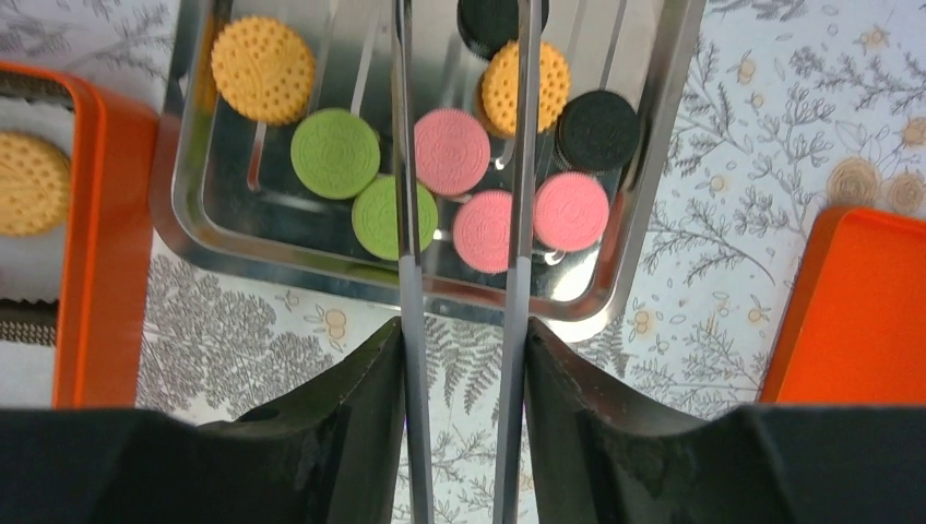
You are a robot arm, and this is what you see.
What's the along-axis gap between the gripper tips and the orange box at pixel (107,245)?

Ignoring sideways offset, the orange box at pixel (107,245) is ahead of the fingertips along the gripper's axis by 5.4 centimetres.

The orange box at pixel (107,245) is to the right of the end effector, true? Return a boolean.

False

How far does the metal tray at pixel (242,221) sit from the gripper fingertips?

Measured at the fingertips, my distance to the metal tray at pixel (242,221) is 15.9 centimetres.

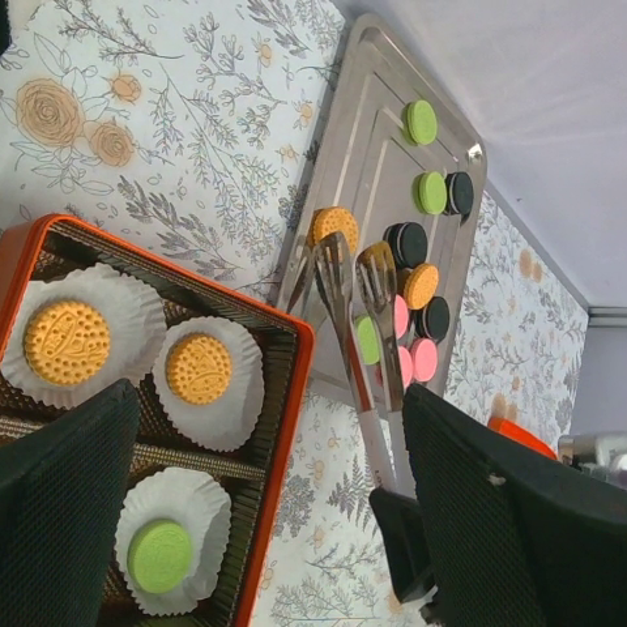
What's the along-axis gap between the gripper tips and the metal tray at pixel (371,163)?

Ignoring sideways offset, the metal tray at pixel (371,163) is ahead of the fingertips along the gripper's axis by 37.1 centimetres.

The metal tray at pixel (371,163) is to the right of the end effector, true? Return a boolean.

True

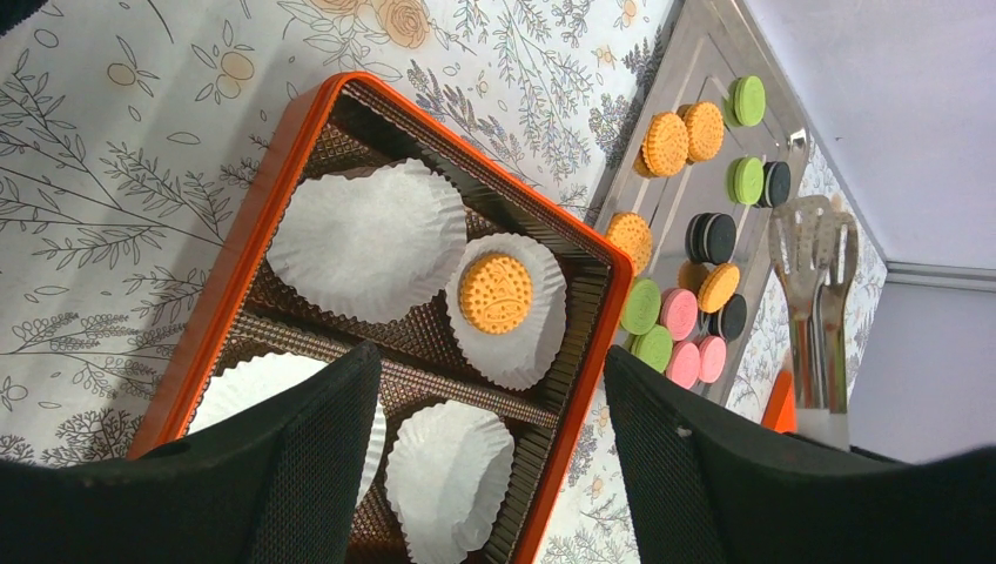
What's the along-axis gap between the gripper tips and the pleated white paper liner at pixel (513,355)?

Ignoring sideways offset, the pleated white paper liner at pixel (513,355) is ahead of the fingertips along the gripper's axis by 9.0 centimetres.

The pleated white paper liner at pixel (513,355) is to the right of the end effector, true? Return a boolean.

True

